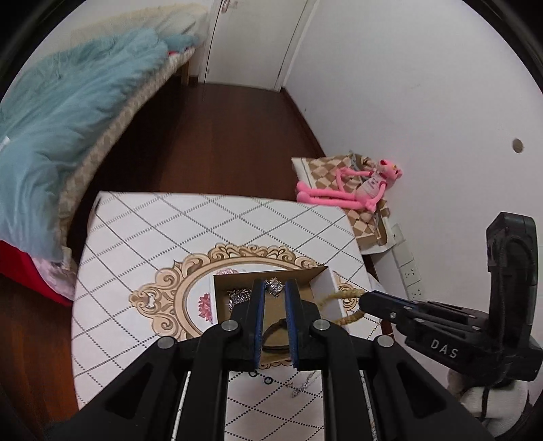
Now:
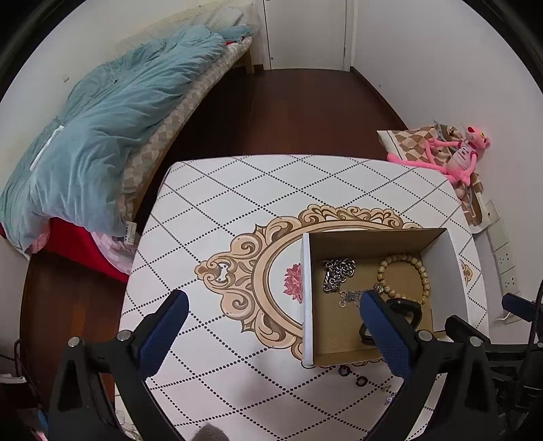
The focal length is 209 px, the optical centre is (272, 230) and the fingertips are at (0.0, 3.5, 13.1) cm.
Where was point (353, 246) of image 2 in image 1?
[249, 280]
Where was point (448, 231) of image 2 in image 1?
[330, 268]
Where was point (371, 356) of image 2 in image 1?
[272, 360]
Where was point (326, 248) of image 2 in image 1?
[228, 282]
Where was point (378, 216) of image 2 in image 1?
[274, 253]
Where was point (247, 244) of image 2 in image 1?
[168, 277]
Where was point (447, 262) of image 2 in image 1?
[327, 292]
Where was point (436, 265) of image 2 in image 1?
[320, 293]
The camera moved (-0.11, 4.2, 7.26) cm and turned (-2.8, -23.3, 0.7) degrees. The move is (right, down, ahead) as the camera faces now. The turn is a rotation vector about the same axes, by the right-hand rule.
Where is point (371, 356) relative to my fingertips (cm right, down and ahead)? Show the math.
In image 1: (272, 360)
Lens distortion: too large to triangulate
Depth by eye ~ 14.9 cm
Right of the camera ~ 8.9 cm
Down from the camera ~ 11.5 cm
From the fingertips = (right, down, depth) - fingertips = (8.9, 11.5, 14.9) - (0.0, 3.5, 13.1) = (8.9, 8.0, 1.8) cm
Between the fingers? no
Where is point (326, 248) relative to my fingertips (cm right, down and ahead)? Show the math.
In image 1: (228, 282)
Lens distortion: too large to triangulate
Depth by eye ~ 21.8 cm
Right of the camera ~ 5.8 cm
Down from the camera ~ 1.9 cm
From the fingertips = (right, down, depth) - fingertips = (5.8, 1.9, 21.8) - (0.0, 3.5, 13.1) = (5.8, -1.6, 8.7) cm
Between the fingers? no
